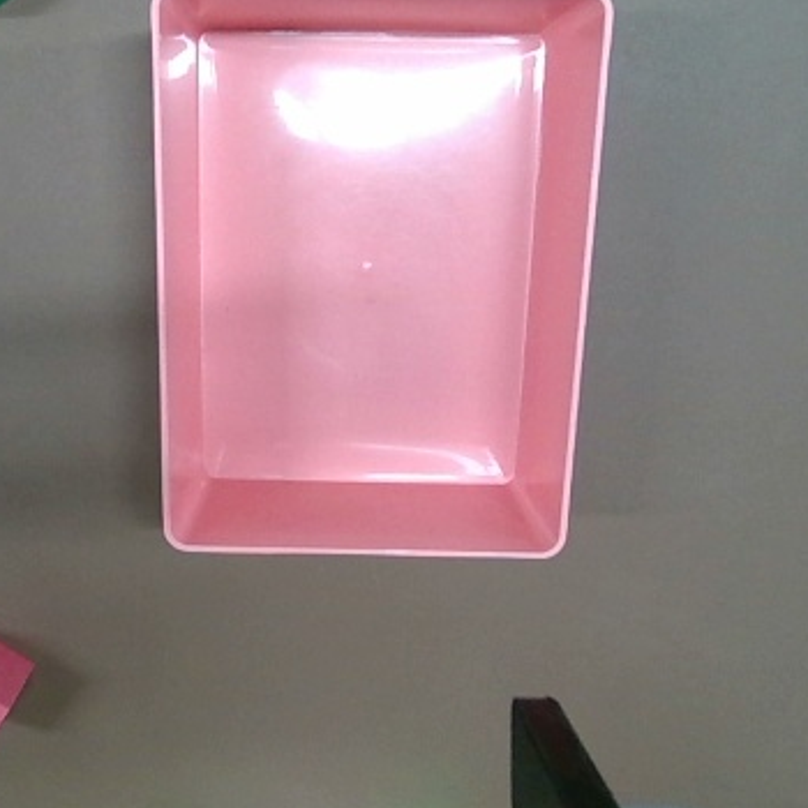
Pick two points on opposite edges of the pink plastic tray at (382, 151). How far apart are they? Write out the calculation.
Real size ≈ 24.1 cm
Edges: (161, 266), (588, 272)
Apparent size = sqrt((588 - 161)^2 + (272 - 266)^2) = 427 px
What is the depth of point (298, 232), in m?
0.585
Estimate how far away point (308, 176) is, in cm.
57.5
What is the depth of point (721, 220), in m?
0.578
